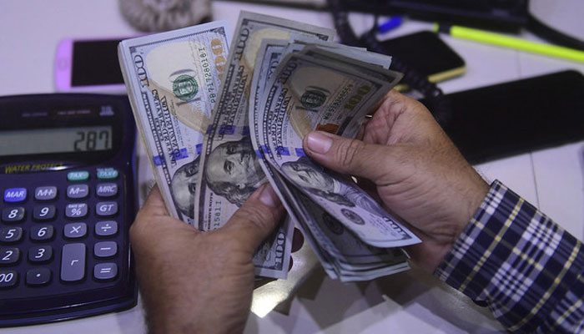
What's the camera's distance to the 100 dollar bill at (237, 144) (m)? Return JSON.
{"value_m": 0.488}
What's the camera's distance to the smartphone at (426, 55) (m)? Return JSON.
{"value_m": 0.627}
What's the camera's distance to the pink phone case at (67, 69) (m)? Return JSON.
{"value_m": 0.584}
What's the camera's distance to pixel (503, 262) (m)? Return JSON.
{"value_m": 0.472}
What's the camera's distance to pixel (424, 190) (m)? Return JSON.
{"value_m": 0.475}
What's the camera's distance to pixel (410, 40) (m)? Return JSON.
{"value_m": 0.643}
